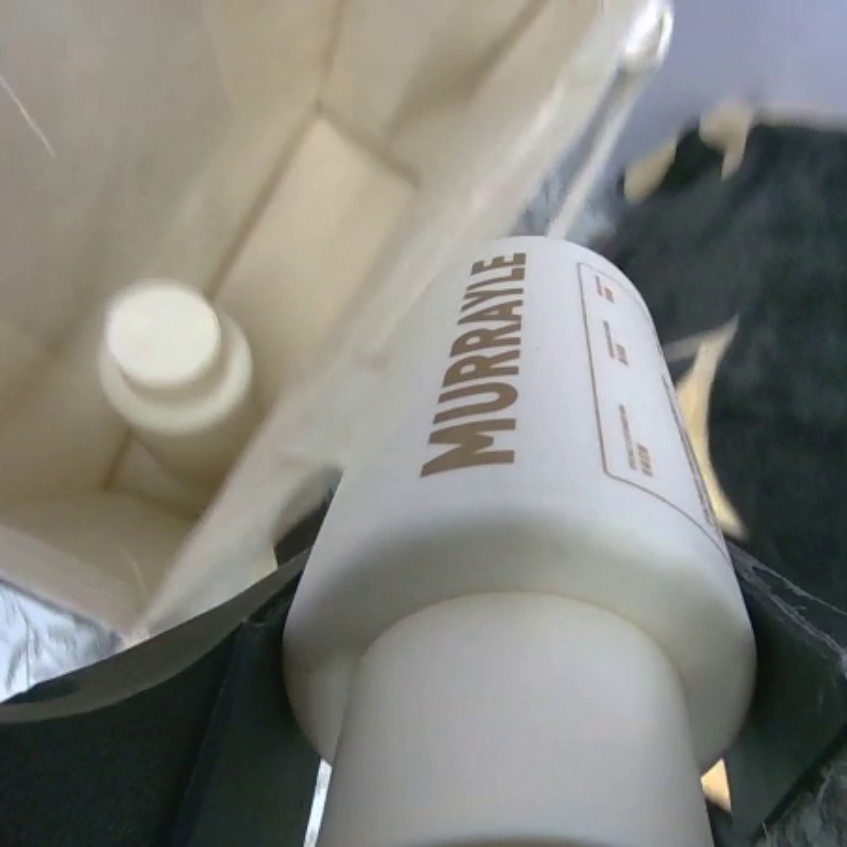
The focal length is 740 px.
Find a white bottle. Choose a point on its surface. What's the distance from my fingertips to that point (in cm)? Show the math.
Where the fingertips would meet: pixel (524, 550), depth ≈ 14.9 cm
White bottle: pixel (177, 366), depth ≈ 31.2 cm
Ahead = object depth - fingertip depth = 31.2 - 14.9 = 16.3 cm
Right of the fingertips ≈ -14.9 cm
Down from the fingertips ≈ -5.8 cm
Straight-line distance = √(ahead² + right² + down²) = √(16.3² + (-14.9)² + (-5.8)²) = 22.8 cm
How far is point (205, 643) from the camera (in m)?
0.090
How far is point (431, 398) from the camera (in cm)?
11.9
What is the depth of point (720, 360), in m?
0.333
